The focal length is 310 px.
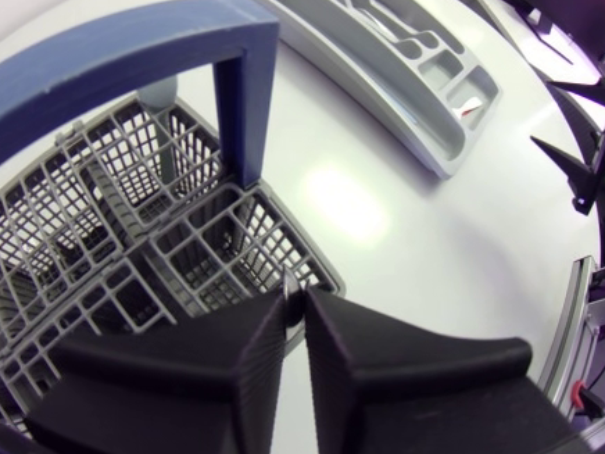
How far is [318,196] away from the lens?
0.939 ft

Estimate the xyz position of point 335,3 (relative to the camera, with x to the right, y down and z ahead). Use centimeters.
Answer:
(4.4, -28.5, 32.8)

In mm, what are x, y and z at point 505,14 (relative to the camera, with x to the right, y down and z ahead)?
(746, -753, 764)

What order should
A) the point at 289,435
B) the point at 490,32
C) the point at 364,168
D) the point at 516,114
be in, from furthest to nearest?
1. the point at 490,32
2. the point at 516,114
3. the point at 364,168
4. the point at 289,435

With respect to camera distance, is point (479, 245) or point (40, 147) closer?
point (40, 147)

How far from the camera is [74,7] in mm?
292

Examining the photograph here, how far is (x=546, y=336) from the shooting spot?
30.9 cm

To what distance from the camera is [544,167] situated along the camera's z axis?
0.432 m

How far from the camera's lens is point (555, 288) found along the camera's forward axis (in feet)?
1.123

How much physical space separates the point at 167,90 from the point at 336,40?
1.037 feet

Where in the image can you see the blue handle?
[229,117]

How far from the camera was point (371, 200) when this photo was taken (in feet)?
0.984

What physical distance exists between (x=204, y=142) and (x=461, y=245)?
0.284m

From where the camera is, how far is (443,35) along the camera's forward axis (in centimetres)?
41.8

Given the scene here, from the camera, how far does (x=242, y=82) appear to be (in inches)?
2.96

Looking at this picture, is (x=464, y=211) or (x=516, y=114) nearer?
(x=464, y=211)

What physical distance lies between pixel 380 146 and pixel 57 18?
0.500 metres

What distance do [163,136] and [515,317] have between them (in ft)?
1.298
